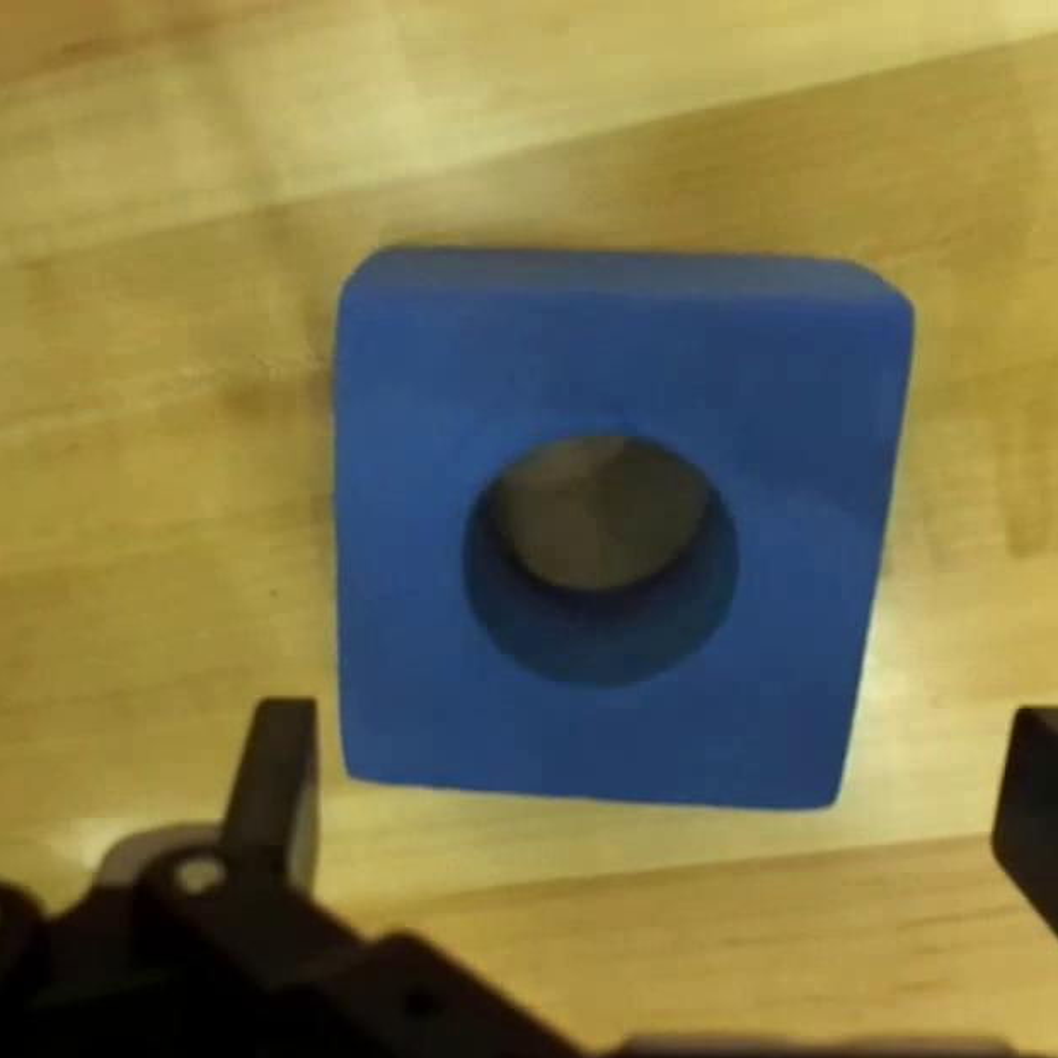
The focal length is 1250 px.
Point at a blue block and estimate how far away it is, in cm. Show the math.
Position in the image: (605, 735)
Endpoints: (336, 513), (884, 539)
Size in the image = √((884 − 336)² + (539 − 513)²) = 549 px
Actual size ≈ 7.6 cm
Distance = focal length × actual size ÷ size in the image = 1250 × 7.6 ÷ 549 = 17.3 cm
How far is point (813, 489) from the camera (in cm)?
17.0
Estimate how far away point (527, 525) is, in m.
0.213
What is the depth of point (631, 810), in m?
0.233
